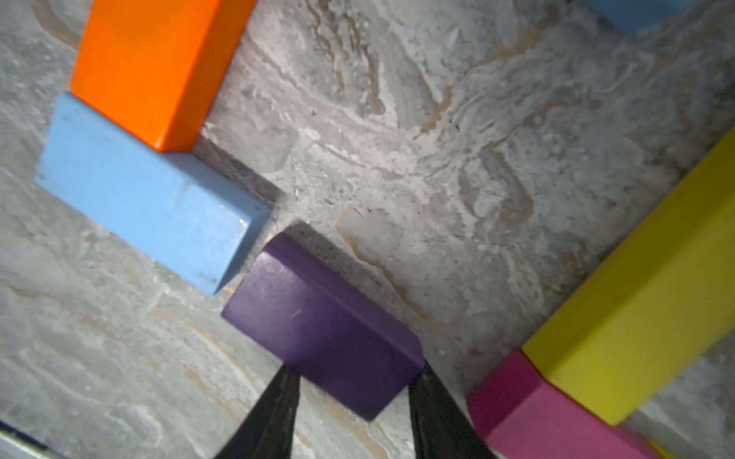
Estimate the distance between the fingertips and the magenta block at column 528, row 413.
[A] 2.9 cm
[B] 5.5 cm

B

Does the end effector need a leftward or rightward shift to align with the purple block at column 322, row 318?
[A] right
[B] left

B

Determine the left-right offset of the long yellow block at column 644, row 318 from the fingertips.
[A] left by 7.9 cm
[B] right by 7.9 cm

B

